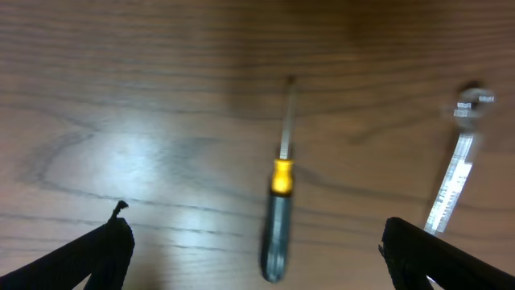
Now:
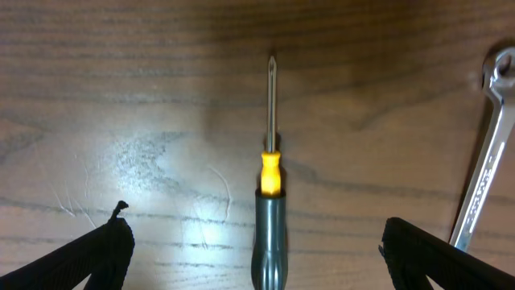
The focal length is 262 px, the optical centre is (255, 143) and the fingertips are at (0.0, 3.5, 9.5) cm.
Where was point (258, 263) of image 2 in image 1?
[265, 250]
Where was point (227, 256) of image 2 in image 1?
[238, 243]
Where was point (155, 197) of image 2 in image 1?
[183, 191]
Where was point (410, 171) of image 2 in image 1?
[393, 180]
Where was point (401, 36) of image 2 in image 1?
[394, 72]
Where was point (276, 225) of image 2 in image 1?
[283, 219]
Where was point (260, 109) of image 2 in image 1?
[276, 123]
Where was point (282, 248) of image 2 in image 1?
[287, 238]
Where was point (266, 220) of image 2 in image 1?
[274, 214]
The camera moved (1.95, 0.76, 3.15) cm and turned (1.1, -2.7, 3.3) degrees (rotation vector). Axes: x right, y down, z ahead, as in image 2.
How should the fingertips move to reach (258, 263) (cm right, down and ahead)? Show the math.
Match in image 1: (265, 250)
Lens distortion: small
Corrected for the turn = (265, 250) rotated by (-1.1, 2.7, -3.3) degrees = (284, 255)
Parallax in x = 284 − 258 = 26 px
Pixels from centre = 284 − 255 = 29 px
Depth = (focal length × move right − pixels from centre × move ahead) ÷ parallax = (262 × 1.95 − 29 × 3.15) ÷ 26 = (510.9 − 91.35) ÷ 26 = 419.55 ÷ 26 = 16.1 cm
Right of the camera = (x − centre x) × depth ÷ focal length = (258 − 255) × 16.1 ÷ 262 = 0.2 cm
Down from the camera = (y − centre y) × depth ÷ focal length = (263 − 143) × 16.1 ÷ 262 = 7.4 cm
From the fingertips = (right, down, depth) − fingertips = (0.2, 7.4, 16.1) − (0.0, 3.5, 9.5) = (0.2, 3.9, 6.6) cm
Between the fingers? no
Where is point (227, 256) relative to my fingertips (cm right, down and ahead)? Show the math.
Match in image 1: (238, 243)
Lens distortion: small
Corrected for the turn = (238, 243) rotated by (-1.1, 2.7, -3.3) degrees = (256, 249)
Parallax in x = 256 − 227 = 29 px
Pixels from centre = 256 − 255 = 1 px
Depth = (focal length × move right − pixels from centre × move ahead) ÷ parallax = (262 × 1.95 − 1 × 3.15) ÷ 29 = (510.9 − 3.15) ÷ 29 = 507.75 ÷ 29 = 17.5 cm
Right of the camera = (x − centre x) × depth ÷ focal length = (227 − 255) × 17.5 ÷ 262 = -1.9 cm
Down from the camera = (y − centre y) × depth ÷ focal length = (256 − 143) × 17.5 ÷ 262 = 7.5 cm
From the fingertips = (right, down, depth) − fingertips = (-1.9, 7.5, 17.5) − (0.0, 3.5, 9.5) = (-1.9, 4.0, 8.0) cm
Between the fingers? no
